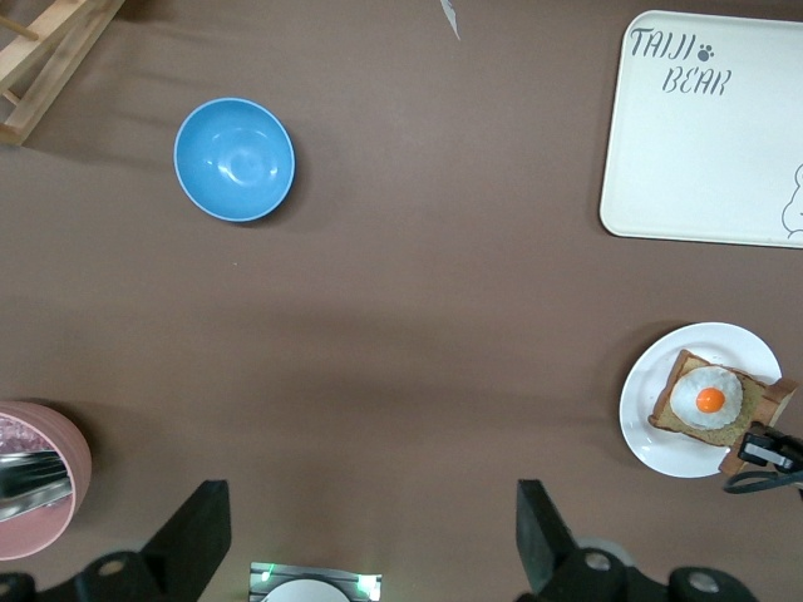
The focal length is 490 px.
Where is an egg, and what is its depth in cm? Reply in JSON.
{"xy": [707, 395], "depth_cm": 61.5}
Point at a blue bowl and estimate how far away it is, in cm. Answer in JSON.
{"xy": [232, 153], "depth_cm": 57.7}
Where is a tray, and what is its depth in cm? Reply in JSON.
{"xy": [704, 166], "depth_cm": 61.1}
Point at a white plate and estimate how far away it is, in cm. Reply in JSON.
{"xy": [673, 454], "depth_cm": 67.2}
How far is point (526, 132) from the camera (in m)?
0.60
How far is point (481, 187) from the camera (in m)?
0.61
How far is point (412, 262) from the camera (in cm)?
62.7
